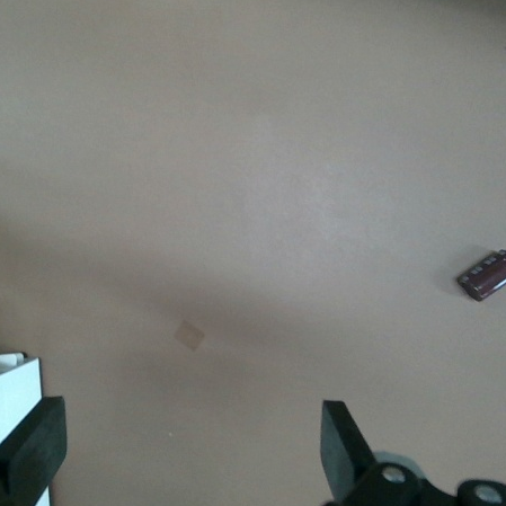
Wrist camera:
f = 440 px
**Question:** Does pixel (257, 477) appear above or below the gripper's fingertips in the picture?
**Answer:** below

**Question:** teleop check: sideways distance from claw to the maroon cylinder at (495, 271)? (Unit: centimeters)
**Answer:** 28.1 centimeters right

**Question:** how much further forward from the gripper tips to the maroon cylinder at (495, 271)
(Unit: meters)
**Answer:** 0.266 meters

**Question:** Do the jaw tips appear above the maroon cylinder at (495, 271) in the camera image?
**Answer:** no

